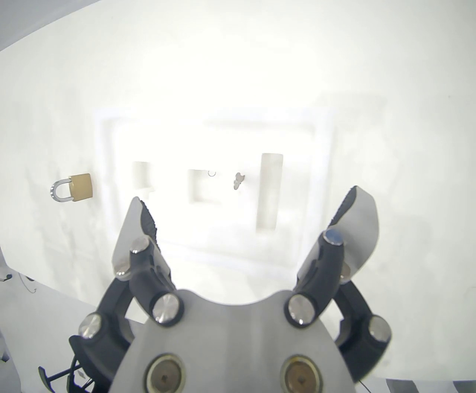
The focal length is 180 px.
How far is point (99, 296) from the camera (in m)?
0.39
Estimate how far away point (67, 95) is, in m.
0.28
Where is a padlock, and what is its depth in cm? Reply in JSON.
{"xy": [80, 183], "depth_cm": 29.4}
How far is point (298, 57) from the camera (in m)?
0.20
